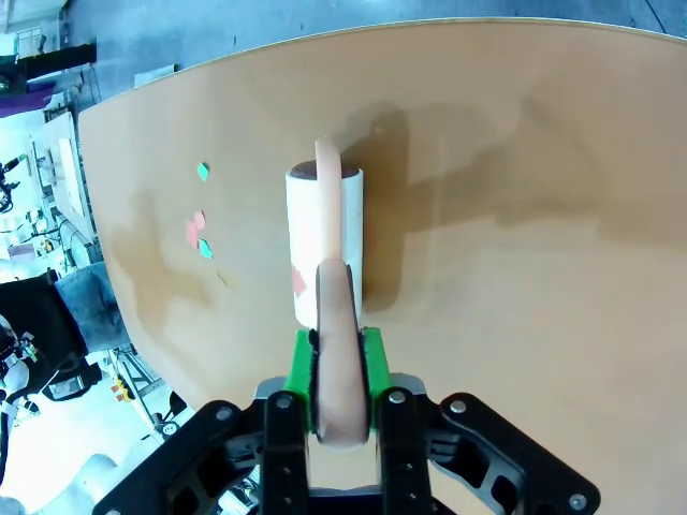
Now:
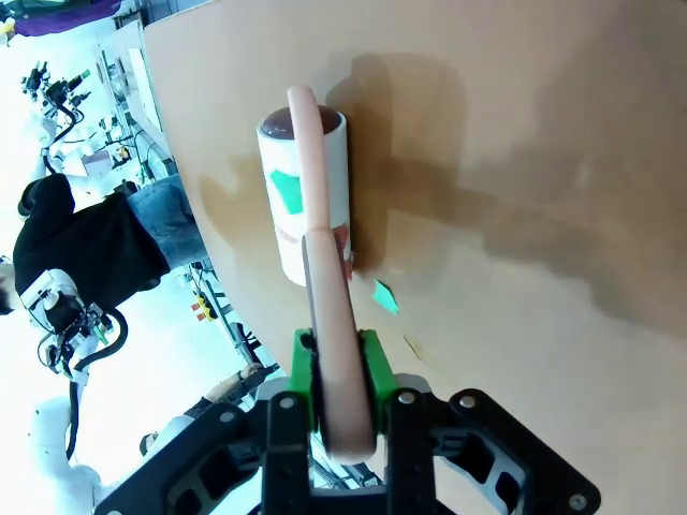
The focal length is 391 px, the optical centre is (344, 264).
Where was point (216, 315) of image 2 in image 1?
[134, 397]
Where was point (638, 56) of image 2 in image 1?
[249, 83]
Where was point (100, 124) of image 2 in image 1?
[26, 217]
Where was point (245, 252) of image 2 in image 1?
[142, 278]
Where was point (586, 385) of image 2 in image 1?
[280, 242]
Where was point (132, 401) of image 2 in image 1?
[61, 491]
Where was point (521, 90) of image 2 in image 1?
[225, 112]
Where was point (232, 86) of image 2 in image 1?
[133, 147]
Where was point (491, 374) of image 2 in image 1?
[252, 269]
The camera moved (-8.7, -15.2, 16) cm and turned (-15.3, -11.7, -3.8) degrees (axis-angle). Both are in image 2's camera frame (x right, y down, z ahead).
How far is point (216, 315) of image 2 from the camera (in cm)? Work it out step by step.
Same point in image 1: (134, 397)
Lens distortion: too large to triangulate
Depth by eye ~ 200.3 cm
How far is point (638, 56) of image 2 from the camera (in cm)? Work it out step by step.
Same point in image 1: (249, 83)
Lens distortion: too large to triangulate
Depth by eye ~ 7.1 cm
